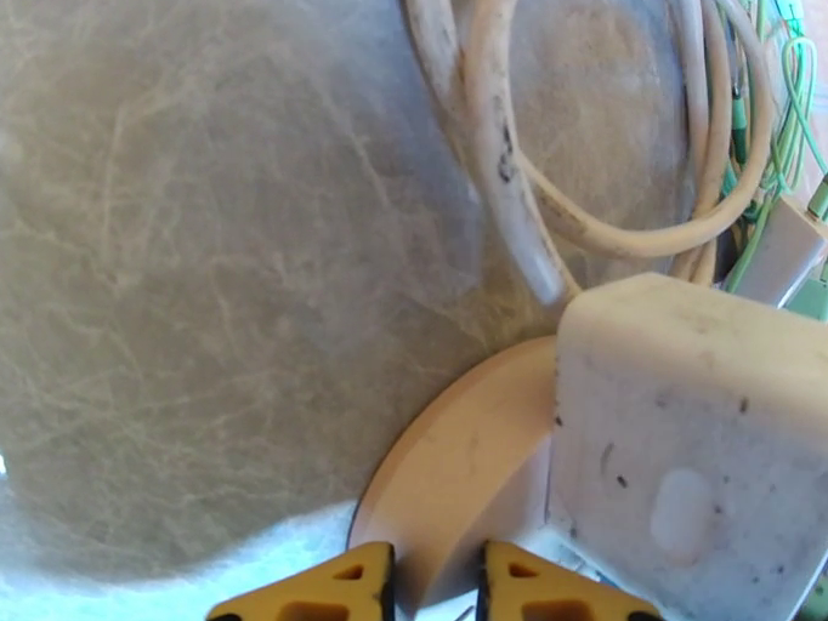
Q1. If the gripper picked up the round beige socket disc located at (469, 482), would it bring it closer to the camera or farther from the camera to place it at the white block-shaped plug located at (712, 445)?
A1. closer

Q2. If the robot picked up the white block-shaped plug located at (712, 445), would it need to carry it left or right to reach the round beige socket disc located at (469, 482)?
A2. left

Q3. down or up in the image to keep the gripper away from the white block-shaped plug located at (712, 445)?
A3. down

